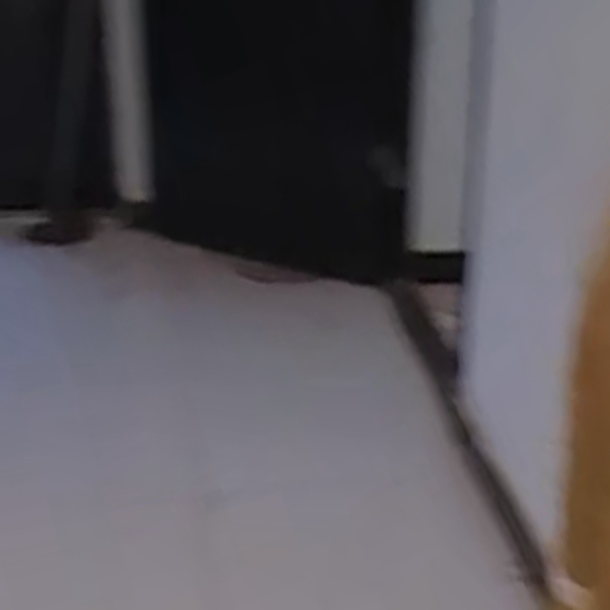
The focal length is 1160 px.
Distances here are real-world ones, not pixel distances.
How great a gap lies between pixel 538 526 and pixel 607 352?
0.820 meters

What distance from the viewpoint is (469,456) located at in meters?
2.538

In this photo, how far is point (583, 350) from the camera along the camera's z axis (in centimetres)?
140.3

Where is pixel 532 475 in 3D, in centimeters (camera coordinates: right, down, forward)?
(43.7, 32.8, 219.9)

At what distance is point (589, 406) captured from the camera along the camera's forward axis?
4.434ft

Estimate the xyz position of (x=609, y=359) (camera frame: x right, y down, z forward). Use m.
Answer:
(0.354, 0.063, 1.331)

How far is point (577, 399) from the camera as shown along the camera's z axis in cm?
138.1

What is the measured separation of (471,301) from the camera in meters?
2.877

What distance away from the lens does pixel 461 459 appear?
2501 mm

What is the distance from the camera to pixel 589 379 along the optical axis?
4.516 feet

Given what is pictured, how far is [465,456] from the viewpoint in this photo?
2529 mm

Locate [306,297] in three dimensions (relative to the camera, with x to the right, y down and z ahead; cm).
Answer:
(0.6, -1.9, 299.1)

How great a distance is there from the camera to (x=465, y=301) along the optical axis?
2.964 meters
